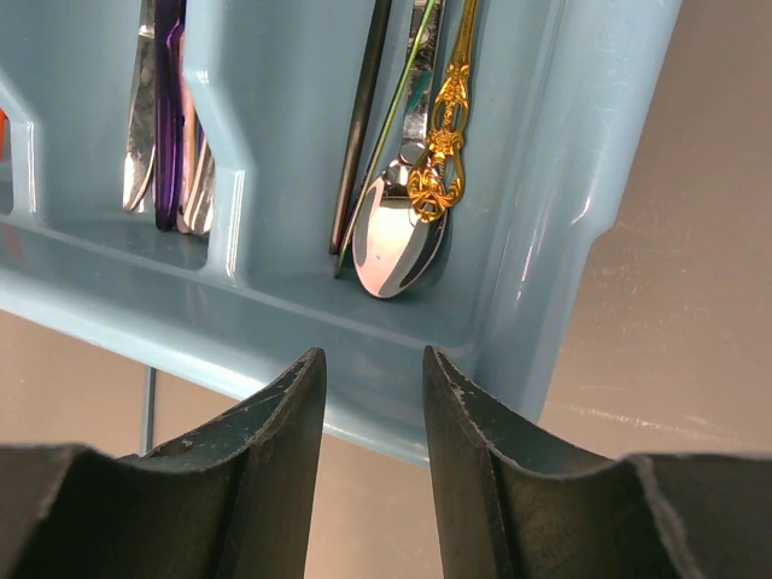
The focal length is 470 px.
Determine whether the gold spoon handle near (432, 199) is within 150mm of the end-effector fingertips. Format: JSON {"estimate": true}
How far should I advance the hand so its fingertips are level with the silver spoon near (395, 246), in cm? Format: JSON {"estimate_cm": 6.8}
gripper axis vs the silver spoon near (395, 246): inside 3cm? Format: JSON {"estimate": true}
